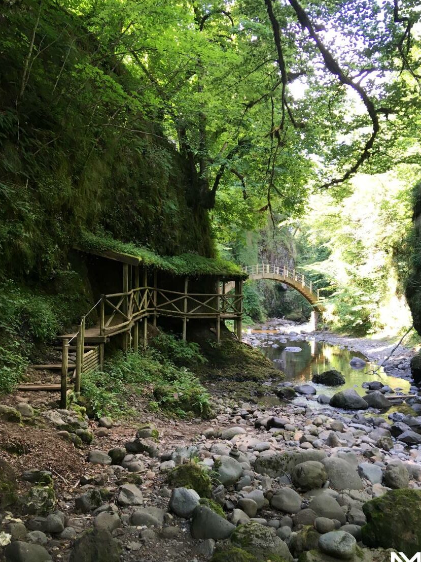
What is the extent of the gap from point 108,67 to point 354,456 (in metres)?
10.9

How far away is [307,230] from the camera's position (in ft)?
110

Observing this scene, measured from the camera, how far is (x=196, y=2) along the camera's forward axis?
10.4 metres

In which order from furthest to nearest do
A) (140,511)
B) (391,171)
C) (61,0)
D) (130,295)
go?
(391,171) > (130,295) > (61,0) > (140,511)

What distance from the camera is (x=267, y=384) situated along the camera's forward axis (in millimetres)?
11781

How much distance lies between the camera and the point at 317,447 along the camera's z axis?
6383mm

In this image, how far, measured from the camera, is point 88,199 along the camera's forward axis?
966 cm

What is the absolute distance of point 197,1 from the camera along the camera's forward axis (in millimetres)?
10144

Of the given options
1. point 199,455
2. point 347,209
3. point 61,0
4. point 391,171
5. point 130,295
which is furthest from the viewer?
point 347,209

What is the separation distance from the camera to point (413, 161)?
383 inches

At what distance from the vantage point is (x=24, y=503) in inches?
124

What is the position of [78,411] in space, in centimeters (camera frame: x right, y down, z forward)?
(-181, 179, 535)

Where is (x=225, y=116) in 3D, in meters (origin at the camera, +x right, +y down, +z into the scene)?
(0.37, -3.93, 9.51)

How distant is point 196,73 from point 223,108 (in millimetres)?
1395

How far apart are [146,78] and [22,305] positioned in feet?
27.9

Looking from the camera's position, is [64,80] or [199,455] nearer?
[199,455]

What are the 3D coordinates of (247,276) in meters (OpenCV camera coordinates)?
(1.33, -0.16, 14.17)

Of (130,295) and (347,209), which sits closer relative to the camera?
(130,295)

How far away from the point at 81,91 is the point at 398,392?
1163cm

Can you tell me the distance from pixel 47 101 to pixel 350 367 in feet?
46.7

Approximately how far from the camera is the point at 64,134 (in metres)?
8.68

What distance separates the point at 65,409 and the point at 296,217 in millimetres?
12839

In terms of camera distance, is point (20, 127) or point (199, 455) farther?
point (20, 127)
